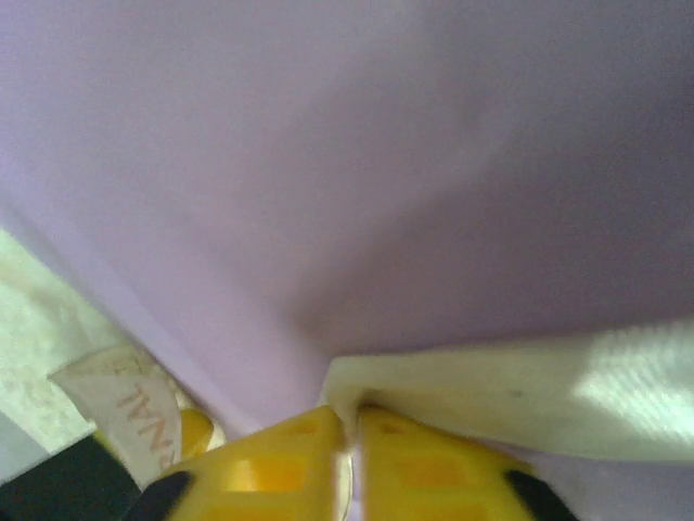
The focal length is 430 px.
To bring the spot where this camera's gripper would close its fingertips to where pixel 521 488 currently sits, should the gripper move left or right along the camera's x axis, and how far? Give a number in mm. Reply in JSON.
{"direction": "right", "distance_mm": 24}

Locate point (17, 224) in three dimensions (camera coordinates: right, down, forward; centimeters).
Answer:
(-13.3, -1.7, 17.0)

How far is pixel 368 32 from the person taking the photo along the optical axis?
70 mm

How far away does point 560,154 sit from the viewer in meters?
0.07

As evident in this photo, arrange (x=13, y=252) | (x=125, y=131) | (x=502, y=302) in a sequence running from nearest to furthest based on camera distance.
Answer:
(x=502, y=302) < (x=125, y=131) < (x=13, y=252)

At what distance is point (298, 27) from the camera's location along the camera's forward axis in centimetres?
7.5

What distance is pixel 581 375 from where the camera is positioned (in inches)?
3.14

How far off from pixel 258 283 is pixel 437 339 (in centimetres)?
5.3

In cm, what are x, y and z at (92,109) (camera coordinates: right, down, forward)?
(-6.7, -4.1, 11.2)

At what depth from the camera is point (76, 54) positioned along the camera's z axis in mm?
103

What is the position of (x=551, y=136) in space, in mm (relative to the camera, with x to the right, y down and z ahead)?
(33, -21, 67)

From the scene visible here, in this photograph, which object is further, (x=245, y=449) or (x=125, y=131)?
(x=125, y=131)

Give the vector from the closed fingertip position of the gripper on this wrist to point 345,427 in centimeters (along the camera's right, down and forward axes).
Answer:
(-0.1, 0.0, -0.1)

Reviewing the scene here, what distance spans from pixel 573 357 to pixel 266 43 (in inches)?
3.29

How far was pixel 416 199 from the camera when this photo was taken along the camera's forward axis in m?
0.09

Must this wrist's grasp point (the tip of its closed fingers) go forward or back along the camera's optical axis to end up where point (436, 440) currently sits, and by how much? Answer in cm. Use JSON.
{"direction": "back", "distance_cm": 2.1}

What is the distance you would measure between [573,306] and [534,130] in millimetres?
36

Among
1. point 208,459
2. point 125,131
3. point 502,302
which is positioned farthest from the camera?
point 125,131

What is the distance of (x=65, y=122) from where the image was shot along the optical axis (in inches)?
4.71

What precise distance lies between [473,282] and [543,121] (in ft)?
0.12

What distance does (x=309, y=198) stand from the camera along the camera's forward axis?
9.7 cm

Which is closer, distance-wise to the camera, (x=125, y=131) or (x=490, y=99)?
(x=490, y=99)

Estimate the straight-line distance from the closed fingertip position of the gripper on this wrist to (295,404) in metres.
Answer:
0.07

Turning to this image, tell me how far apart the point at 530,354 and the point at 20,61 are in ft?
0.48

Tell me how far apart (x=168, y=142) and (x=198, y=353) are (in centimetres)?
8.8

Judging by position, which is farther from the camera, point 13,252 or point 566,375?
point 13,252

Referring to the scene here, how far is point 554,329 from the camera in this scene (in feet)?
0.29
